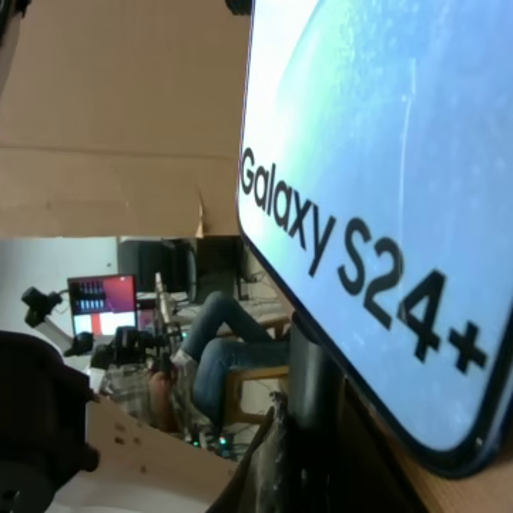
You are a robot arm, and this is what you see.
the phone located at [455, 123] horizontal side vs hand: Right
